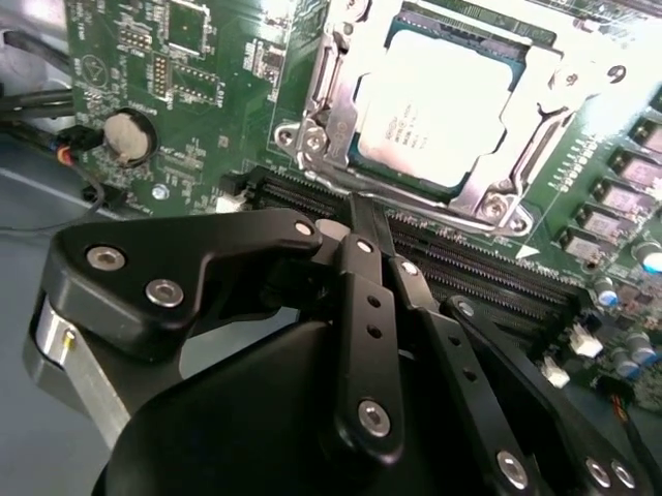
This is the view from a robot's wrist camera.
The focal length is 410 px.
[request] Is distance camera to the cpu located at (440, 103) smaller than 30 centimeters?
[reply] yes
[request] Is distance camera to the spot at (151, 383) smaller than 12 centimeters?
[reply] yes
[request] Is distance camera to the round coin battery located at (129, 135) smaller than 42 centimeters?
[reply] yes
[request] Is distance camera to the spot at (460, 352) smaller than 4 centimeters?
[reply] no
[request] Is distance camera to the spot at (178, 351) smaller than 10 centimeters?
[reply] yes
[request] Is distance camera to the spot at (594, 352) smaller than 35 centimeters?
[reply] yes
